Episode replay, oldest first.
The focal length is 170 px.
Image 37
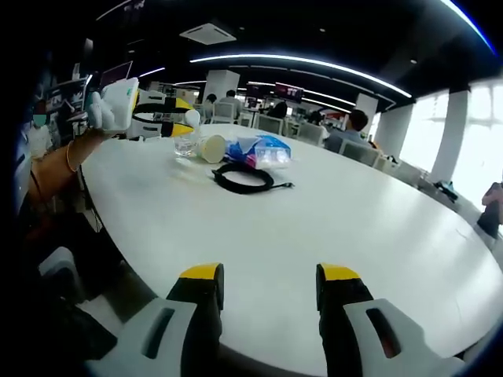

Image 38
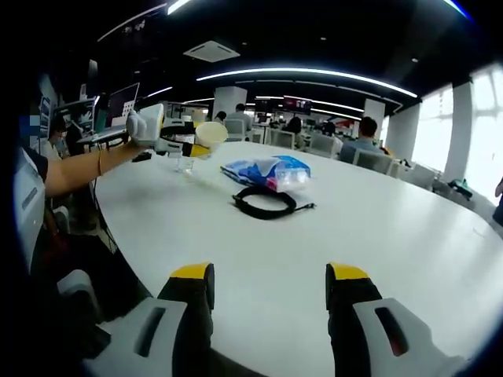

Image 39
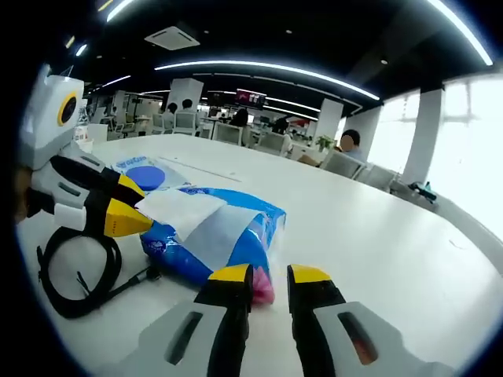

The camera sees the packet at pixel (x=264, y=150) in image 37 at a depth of 36.1 cm.
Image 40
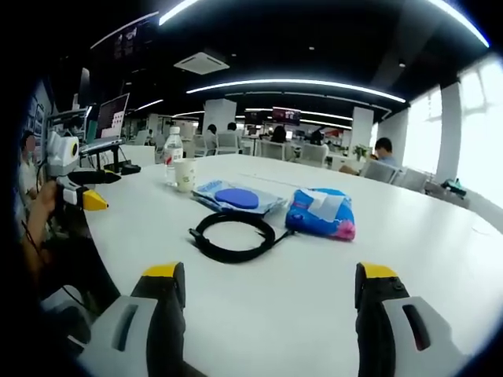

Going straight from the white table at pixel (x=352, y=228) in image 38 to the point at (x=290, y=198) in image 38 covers 15.4 cm.
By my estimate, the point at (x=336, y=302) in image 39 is 6.1 cm from the camera.
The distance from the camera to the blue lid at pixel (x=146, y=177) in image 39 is 25.7 cm.
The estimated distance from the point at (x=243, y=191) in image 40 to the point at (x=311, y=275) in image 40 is 28.3 cm.
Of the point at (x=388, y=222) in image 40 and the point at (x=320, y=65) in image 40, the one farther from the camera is the point at (x=320, y=65) in image 40.
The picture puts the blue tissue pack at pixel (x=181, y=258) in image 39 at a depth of 12.2 cm.
